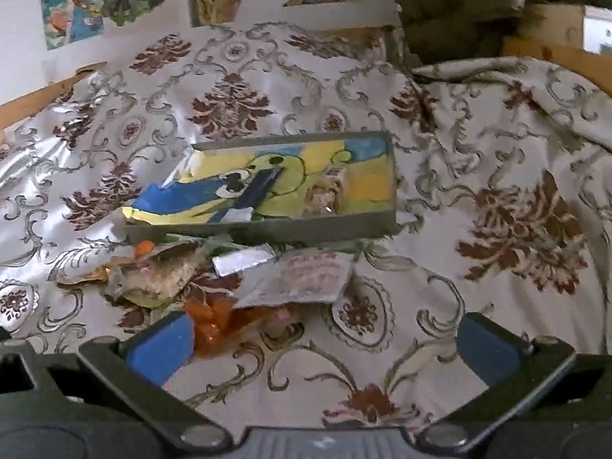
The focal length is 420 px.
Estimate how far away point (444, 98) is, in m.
0.759
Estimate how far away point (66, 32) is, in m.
1.106
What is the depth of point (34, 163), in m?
0.611
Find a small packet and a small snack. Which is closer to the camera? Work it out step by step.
Small packet: pixel (303, 277), depth ≈ 39.6 cm
Small snack: pixel (324, 197), depth ≈ 50.0 cm
Compare the depths: 39.6 < 50.0
Closer: small packet
